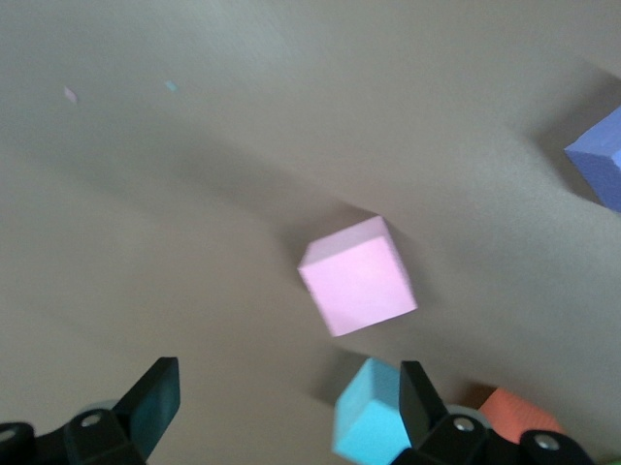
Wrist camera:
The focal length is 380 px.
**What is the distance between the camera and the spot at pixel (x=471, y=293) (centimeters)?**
31.9

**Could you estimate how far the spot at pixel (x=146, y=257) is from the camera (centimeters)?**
34.5

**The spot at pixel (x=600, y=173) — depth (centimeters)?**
25.2

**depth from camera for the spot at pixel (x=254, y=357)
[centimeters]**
36.3

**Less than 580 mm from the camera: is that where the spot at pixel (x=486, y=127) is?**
yes

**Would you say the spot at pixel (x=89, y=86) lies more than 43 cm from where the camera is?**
no

